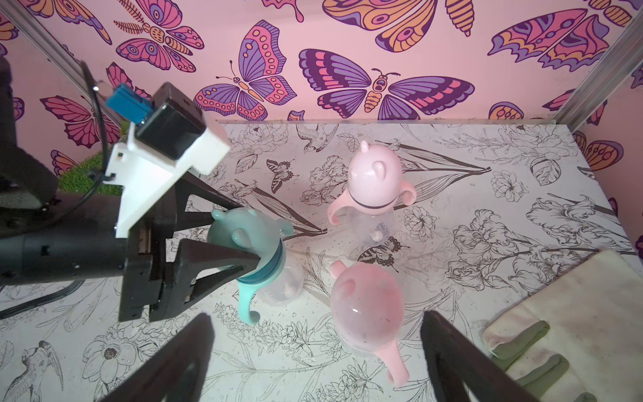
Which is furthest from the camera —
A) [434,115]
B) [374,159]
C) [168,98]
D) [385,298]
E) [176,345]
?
[434,115]

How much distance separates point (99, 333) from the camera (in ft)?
1.275

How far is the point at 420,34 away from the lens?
1.402 feet

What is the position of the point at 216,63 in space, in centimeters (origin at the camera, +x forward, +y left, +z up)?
(54.4, 24.0, 30.1)

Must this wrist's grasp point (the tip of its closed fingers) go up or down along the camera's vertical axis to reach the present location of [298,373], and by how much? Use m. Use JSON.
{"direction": "down", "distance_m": 0.180}

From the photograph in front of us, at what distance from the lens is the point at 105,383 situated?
34.8cm

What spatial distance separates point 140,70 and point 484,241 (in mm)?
864

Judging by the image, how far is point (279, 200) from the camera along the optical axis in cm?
47.7

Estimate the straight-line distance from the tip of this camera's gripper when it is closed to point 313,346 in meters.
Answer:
0.282

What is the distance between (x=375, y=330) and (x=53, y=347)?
55.9 cm

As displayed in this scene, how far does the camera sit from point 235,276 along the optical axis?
8.06 inches

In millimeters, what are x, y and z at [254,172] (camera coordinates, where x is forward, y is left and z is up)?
(528, 143, 54)

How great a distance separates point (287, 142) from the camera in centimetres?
56.4

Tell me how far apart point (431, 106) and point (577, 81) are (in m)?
0.259

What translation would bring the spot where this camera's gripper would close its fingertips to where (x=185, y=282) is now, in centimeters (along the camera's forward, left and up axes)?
(6.5, 9.3, -0.6)

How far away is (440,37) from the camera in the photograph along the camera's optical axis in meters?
0.425

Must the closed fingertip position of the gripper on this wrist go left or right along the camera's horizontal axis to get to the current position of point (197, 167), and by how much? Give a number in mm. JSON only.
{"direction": "left", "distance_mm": 78}

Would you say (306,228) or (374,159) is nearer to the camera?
(374,159)

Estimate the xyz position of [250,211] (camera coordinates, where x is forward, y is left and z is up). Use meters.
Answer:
(0.229, 0.066, -0.014)

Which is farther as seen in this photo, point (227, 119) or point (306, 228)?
point (227, 119)

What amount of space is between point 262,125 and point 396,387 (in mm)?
578

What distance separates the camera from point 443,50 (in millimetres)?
441

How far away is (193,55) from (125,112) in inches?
20.77

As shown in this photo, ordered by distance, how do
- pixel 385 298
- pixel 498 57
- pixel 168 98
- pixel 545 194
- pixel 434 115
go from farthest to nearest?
pixel 434 115 > pixel 498 57 > pixel 545 194 > pixel 385 298 > pixel 168 98

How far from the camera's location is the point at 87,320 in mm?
404

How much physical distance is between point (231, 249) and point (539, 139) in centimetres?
60.9

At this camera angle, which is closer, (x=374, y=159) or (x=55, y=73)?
(x=374, y=159)
